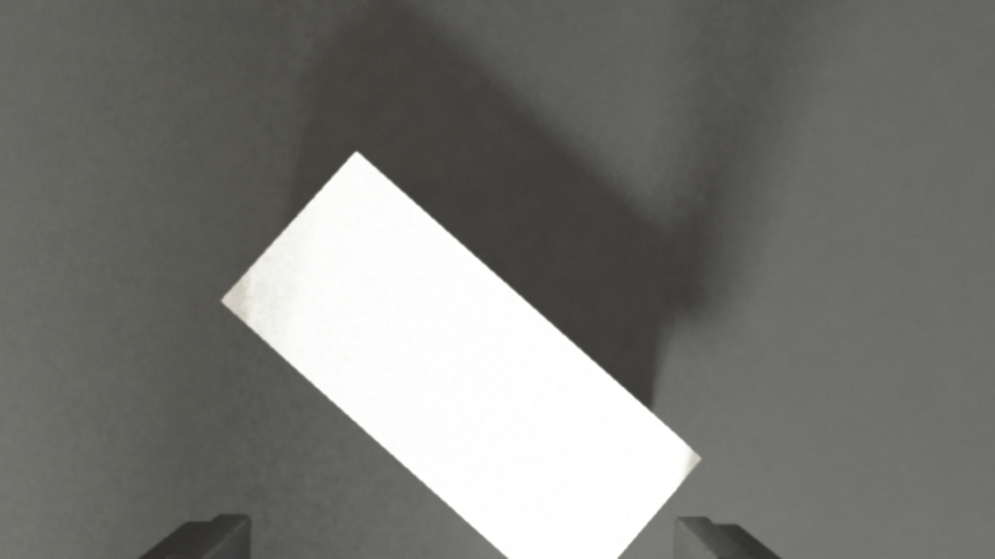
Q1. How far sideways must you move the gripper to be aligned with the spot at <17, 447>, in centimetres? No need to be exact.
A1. left by 12 centimetres

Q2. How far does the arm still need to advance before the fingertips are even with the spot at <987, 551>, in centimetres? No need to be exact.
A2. 4 centimetres

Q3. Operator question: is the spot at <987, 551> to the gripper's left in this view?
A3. no

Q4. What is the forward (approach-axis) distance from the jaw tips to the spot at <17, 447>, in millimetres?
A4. 39 millimetres

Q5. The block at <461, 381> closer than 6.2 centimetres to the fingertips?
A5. yes

